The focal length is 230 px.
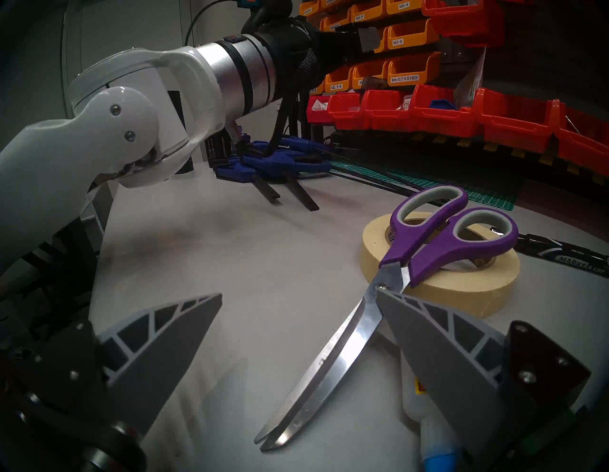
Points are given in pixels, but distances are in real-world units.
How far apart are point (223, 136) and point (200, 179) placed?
153 millimetres

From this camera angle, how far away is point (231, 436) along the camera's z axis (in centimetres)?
8.4

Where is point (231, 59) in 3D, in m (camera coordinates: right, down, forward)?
(-0.058, -0.147, 0.177)

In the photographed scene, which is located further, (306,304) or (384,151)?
(384,151)

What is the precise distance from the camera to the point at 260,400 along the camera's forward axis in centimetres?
9.9

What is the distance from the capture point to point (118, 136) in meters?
0.132

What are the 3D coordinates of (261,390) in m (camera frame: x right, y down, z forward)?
(-0.019, 0.075, 0.103)

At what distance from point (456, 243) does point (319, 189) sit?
0.269m

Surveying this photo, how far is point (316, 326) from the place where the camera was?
13.6 cm

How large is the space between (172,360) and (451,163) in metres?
0.622

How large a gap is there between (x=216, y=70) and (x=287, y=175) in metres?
0.215

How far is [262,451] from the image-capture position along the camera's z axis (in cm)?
7.9

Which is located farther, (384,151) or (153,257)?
(384,151)

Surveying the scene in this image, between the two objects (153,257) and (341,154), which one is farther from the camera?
(341,154)

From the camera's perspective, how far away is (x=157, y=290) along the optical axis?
17.2 cm

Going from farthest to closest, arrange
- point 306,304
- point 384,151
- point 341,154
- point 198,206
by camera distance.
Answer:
point 384,151 > point 341,154 > point 198,206 > point 306,304

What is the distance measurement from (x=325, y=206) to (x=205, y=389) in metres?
0.245

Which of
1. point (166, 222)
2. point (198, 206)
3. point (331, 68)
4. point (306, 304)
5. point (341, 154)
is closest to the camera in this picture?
point (306, 304)

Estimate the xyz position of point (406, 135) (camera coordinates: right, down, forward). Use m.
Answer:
(0.295, -0.274, 0.615)

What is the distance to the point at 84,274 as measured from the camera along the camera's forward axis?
117.4 centimetres

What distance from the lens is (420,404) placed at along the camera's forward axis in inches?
3.21

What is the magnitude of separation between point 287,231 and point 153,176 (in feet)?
0.441

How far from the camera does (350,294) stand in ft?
0.522
